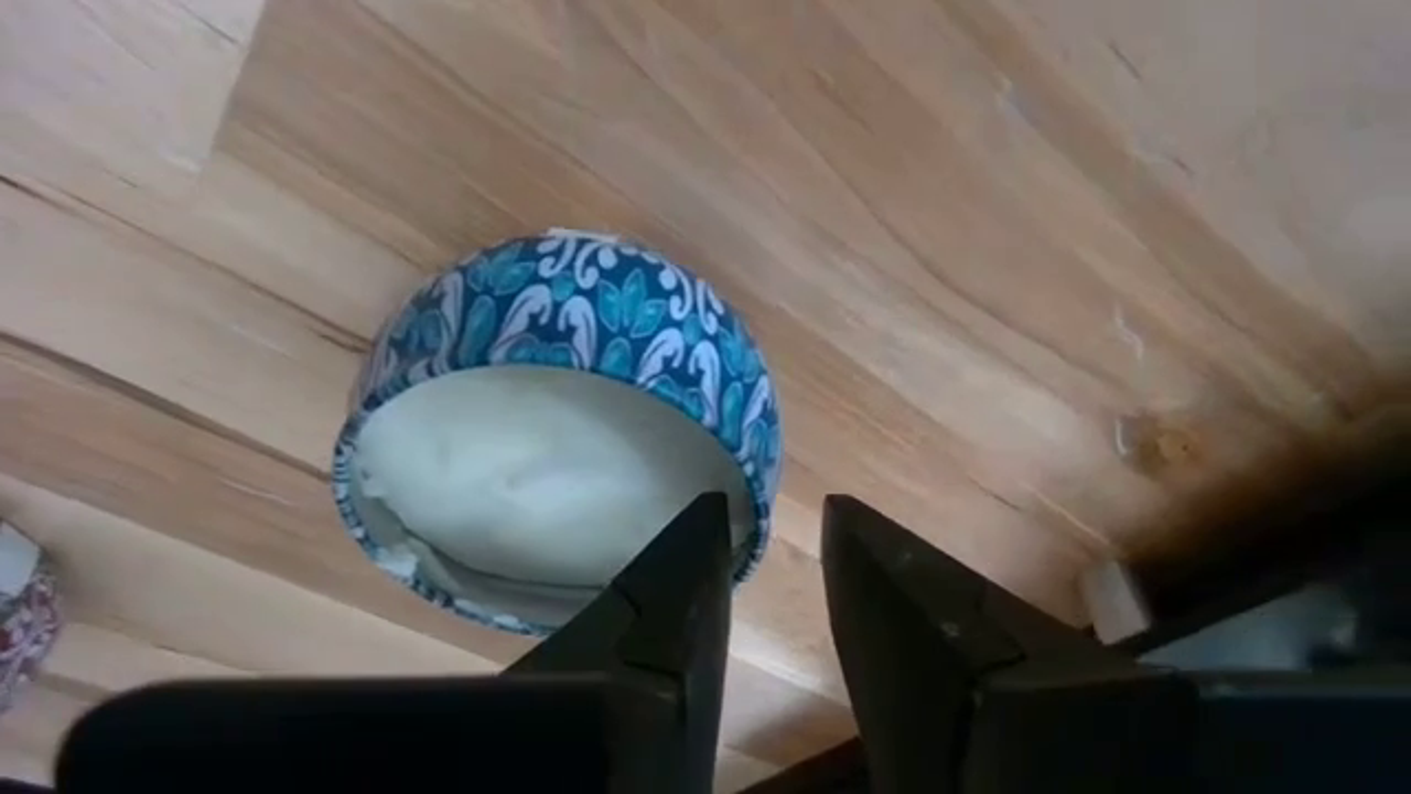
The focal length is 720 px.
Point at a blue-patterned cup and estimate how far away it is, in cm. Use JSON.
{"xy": [565, 301], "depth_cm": 9.6}
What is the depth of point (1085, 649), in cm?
6.2
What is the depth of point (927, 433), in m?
0.150
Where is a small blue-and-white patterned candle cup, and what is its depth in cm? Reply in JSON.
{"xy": [565, 406], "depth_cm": 10.5}
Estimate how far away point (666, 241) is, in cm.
12.0
